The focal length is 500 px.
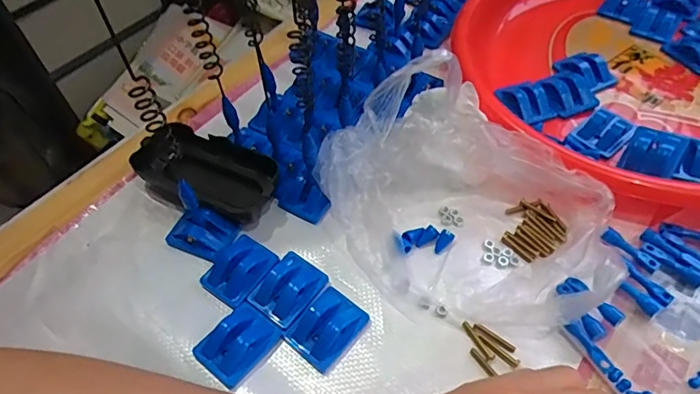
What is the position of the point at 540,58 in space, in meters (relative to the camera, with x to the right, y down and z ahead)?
(0.170, -0.123, 0.451)

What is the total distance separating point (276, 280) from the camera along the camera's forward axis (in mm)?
316

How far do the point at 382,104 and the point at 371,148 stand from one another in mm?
31

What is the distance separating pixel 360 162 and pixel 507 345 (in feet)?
0.47

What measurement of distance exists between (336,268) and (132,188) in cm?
17.4

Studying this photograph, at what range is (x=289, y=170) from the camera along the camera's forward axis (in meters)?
0.38

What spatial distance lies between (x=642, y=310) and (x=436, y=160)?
15.4 centimetres

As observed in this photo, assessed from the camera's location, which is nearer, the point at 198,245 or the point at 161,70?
the point at 198,245

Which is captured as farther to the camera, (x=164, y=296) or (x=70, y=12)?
(x=70, y=12)

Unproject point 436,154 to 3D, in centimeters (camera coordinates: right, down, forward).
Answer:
(6.0, -3.0, 34.8)

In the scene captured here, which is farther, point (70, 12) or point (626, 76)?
point (70, 12)

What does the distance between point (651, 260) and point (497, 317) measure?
0.11 meters

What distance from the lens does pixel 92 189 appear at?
385 mm

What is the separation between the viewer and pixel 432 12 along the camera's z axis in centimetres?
48.4

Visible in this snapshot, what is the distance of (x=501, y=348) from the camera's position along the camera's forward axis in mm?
295

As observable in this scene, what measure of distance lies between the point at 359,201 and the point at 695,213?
0.23m

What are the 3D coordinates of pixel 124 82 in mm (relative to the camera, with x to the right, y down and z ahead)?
(-505, -255, 1116)

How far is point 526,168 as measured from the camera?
33.4 cm

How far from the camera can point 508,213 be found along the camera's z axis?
35.7 centimetres

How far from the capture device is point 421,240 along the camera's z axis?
0.34 meters

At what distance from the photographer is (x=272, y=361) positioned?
299 mm

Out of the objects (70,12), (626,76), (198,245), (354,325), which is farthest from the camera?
(70,12)

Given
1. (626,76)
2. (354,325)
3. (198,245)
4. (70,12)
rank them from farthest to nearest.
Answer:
1. (70,12)
2. (626,76)
3. (198,245)
4. (354,325)
